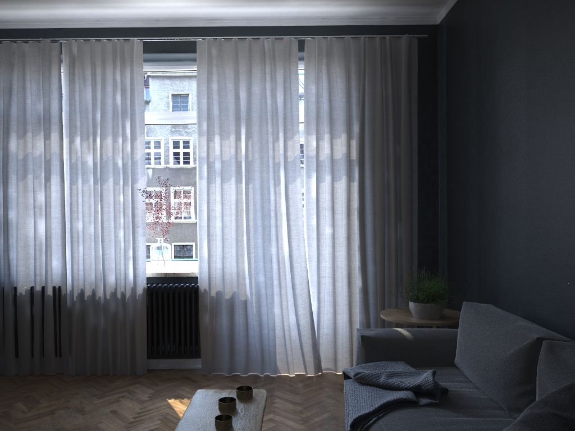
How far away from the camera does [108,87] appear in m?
4.12

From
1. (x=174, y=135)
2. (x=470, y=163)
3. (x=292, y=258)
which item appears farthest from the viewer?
(x=174, y=135)

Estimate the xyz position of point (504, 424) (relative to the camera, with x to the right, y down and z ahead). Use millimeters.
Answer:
(913, 846, 2094)

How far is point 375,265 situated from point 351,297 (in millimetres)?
332

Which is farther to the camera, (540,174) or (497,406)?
(540,174)

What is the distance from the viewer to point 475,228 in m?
3.51

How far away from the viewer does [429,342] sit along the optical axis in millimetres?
2963

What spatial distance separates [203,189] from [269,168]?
0.58m

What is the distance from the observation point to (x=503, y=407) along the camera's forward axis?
224cm

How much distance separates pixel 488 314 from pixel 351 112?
2.08 m

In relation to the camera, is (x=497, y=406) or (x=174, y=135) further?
(x=174, y=135)

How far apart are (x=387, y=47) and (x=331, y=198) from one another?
4.36ft

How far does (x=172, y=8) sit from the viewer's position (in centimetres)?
403

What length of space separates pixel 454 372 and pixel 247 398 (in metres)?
1.30

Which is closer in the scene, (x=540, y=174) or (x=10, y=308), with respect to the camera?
(x=540, y=174)

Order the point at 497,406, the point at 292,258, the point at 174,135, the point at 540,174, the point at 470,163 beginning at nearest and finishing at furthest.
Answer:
the point at 497,406
the point at 540,174
the point at 470,163
the point at 292,258
the point at 174,135

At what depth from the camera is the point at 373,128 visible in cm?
413

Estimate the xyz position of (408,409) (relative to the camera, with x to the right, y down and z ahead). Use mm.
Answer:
(553, 853, 2275)

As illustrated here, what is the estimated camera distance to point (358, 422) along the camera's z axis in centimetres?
237

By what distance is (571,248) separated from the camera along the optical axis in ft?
7.65

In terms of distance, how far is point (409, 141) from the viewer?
4095 millimetres

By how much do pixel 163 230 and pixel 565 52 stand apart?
10.5 feet

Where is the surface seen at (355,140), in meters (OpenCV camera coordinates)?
(0.56, -0.68, 4.09)
